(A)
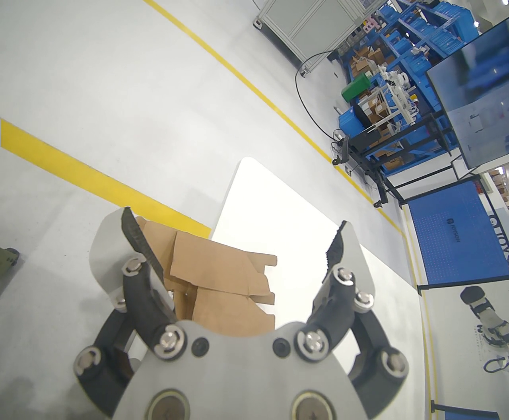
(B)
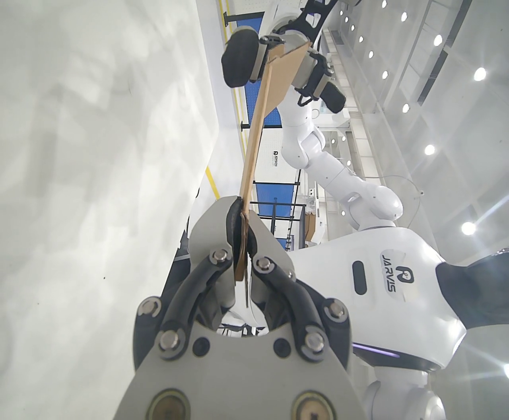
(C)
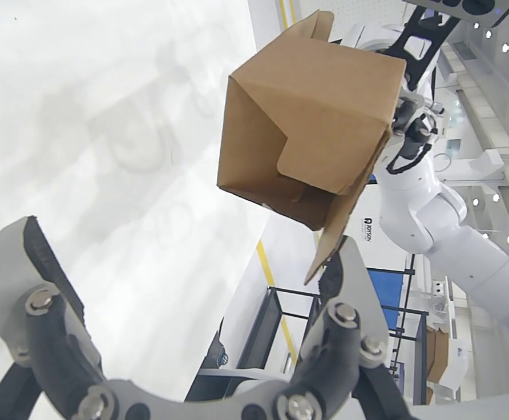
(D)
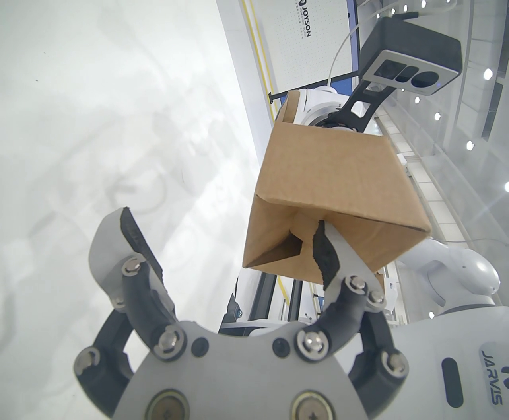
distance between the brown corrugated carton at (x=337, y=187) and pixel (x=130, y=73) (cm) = 28
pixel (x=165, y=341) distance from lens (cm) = 5
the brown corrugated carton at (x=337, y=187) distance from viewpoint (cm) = 9
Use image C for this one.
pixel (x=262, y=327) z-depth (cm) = 216
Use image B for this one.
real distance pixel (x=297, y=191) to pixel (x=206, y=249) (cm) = 402
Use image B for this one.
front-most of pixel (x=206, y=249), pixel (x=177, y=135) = pixel (x=206, y=249)
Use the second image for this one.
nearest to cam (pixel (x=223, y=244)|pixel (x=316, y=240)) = pixel (x=223, y=244)
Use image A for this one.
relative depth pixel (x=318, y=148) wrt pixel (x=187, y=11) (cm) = 59
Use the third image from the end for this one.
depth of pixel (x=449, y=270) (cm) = 36
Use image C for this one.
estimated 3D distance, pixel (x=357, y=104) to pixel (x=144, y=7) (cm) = 27
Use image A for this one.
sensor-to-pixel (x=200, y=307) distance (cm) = 24
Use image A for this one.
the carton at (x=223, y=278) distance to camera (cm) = 27
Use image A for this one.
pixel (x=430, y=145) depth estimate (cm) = 242
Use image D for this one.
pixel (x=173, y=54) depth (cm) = 29
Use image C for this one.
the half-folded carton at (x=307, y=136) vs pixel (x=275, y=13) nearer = half-folded carton at (x=307, y=136)
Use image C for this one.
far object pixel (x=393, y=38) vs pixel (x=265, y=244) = pixel (x=265, y=244)
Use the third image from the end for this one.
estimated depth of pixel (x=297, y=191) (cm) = 392
